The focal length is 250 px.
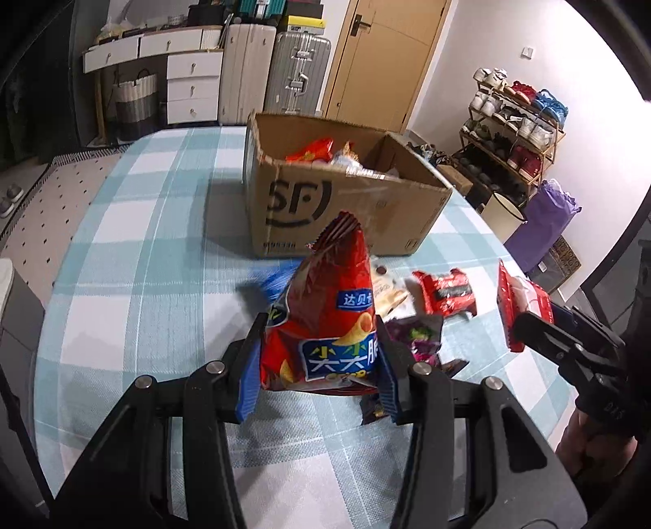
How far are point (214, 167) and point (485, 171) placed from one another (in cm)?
173.5

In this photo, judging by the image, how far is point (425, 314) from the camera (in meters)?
0.17

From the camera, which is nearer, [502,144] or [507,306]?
[507,306]

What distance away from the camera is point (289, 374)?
0.294 feet

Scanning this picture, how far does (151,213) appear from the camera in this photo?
0.26 metres

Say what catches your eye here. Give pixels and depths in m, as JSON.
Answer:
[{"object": "full shoe rack", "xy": [514, 122], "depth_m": 0.994}, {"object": "wooden door", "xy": [382, 57], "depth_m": 1.657}]

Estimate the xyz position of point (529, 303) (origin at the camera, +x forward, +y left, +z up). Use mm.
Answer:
(121, -140, -32)

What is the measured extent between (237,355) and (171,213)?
248mm

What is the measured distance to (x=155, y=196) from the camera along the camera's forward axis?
0.28 metres

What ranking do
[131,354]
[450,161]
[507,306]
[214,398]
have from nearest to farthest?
[214,398]
[507,306]
[131,354]
[450,161]

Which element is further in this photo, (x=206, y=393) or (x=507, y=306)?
(x=507, y=306)

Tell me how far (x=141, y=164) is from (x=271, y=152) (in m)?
0.23

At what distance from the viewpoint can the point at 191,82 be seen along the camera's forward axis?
1.10m

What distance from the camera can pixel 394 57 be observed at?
1.67 metres

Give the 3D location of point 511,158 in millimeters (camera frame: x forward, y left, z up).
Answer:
(1119, -1185, 601)

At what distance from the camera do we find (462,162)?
1.48m

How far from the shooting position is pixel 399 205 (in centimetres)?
22.9

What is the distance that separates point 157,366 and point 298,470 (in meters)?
0.13
